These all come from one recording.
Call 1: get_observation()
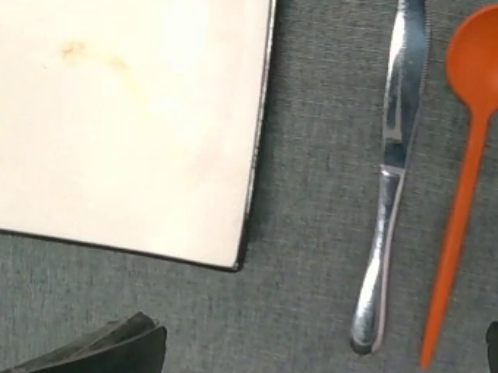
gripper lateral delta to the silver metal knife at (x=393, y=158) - right 3.0 cm
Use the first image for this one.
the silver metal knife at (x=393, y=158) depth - 26.6 cm
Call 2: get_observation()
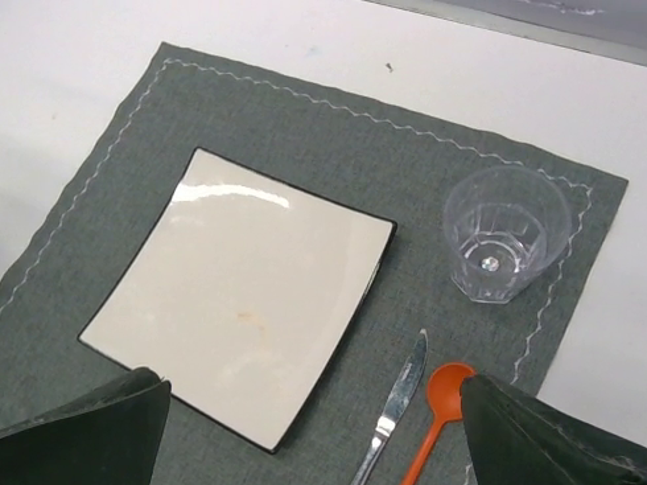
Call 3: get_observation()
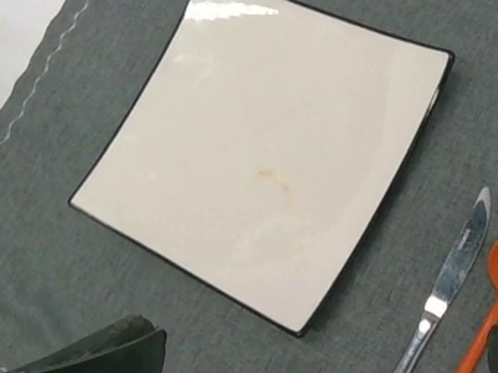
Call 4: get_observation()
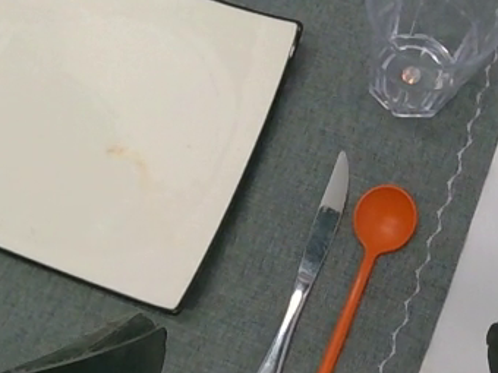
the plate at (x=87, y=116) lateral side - left
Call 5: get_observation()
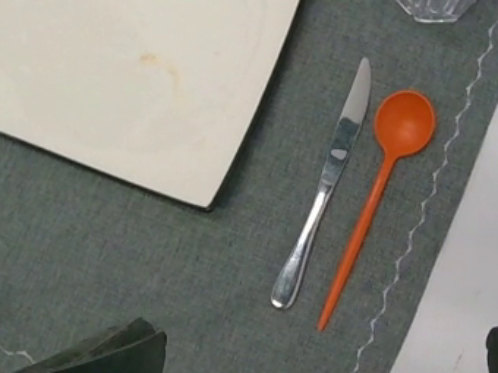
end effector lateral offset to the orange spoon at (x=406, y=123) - right 5.2 cm
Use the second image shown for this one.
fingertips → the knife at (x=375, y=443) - 27.0 cm
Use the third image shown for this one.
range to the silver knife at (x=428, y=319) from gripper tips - 22.9 cm
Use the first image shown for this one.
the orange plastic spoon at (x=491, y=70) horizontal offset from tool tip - right 7.0 cm
